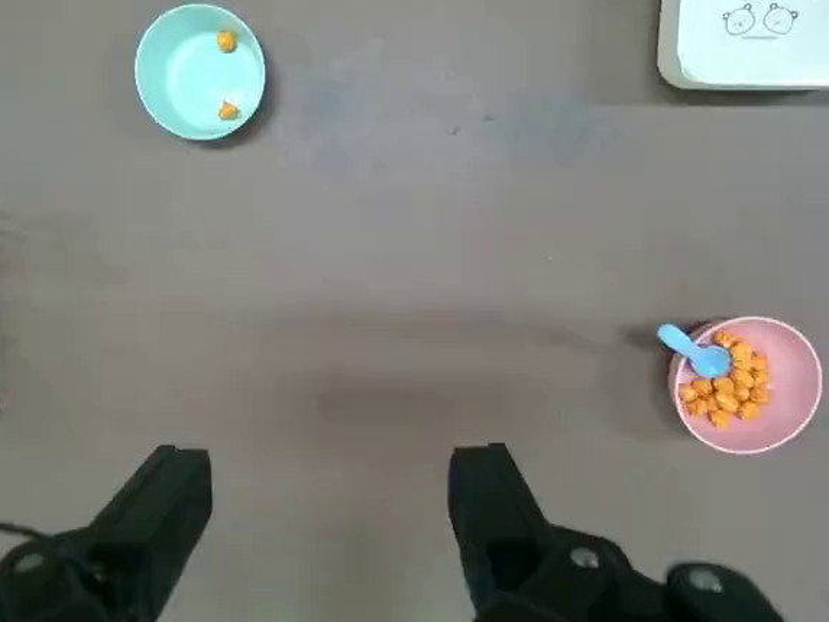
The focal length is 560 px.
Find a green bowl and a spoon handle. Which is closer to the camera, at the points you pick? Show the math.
Green bowl: at (184, 75), depth ~ 54.0 cm
Spoon handle: at (670, 333), depth ~ 48.6 cm
Depths: 48.6 < 54.0
Closer: spoon handle
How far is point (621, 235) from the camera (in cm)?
56.0
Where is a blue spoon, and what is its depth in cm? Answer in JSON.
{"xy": [711, 360], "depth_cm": 55.3}
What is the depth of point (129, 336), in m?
0.585
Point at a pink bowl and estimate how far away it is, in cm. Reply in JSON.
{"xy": [789, 350], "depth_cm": 53.6}
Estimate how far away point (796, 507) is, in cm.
59.7
